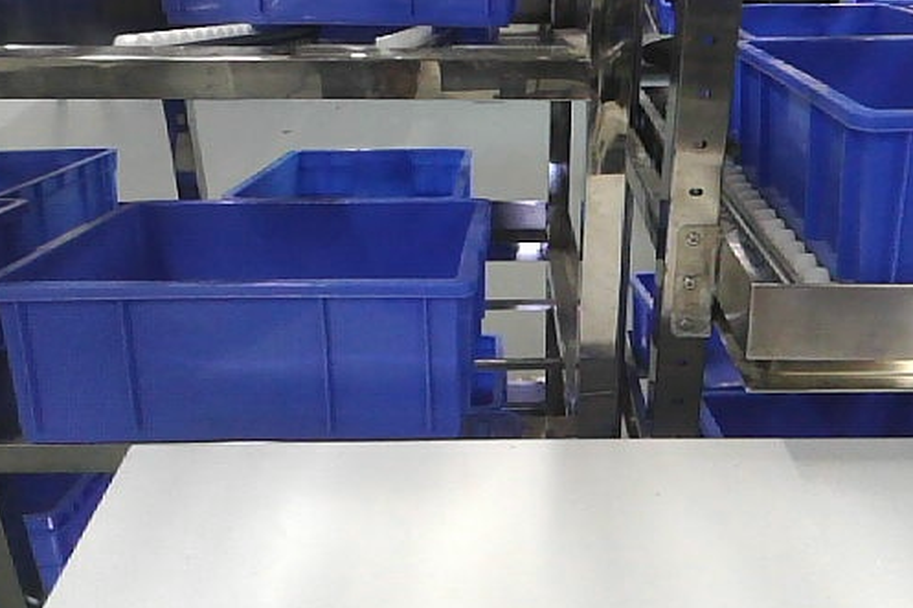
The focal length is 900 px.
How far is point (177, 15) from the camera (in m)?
1.18
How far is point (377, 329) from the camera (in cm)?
89.0
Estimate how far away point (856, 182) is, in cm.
76.3
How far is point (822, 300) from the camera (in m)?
0.77
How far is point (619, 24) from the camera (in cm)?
76.6
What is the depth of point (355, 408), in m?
0.91
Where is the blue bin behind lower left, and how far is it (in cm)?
(348, 171), 161.6 cm
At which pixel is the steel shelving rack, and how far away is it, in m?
(774, 333), 0.772 m
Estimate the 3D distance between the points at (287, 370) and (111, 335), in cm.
18.0
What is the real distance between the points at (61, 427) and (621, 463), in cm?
56.9
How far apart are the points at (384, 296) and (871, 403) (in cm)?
86.0
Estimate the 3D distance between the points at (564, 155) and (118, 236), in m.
0.82
